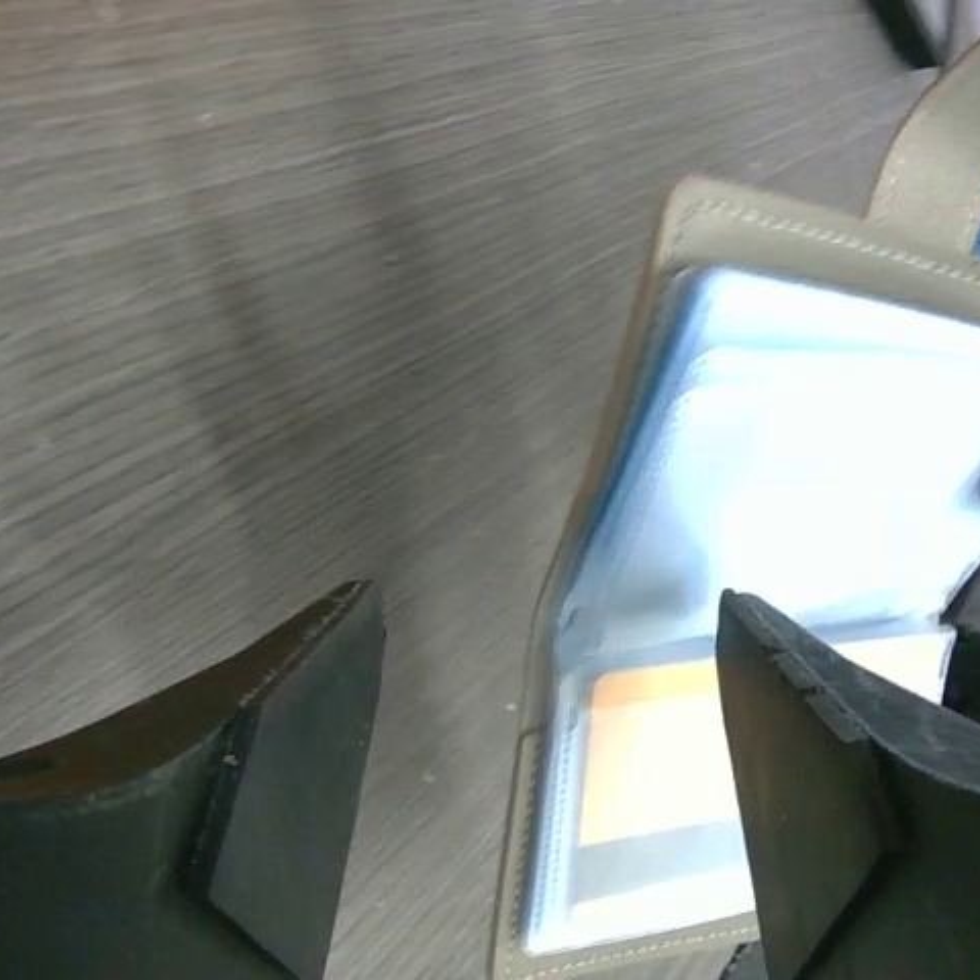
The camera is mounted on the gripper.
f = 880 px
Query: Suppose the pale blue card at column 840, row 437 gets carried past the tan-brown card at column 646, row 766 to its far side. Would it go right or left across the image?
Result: left
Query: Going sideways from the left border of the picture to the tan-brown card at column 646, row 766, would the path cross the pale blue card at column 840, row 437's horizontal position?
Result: no
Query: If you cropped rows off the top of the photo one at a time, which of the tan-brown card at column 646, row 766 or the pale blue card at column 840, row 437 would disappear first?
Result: the pale blue card
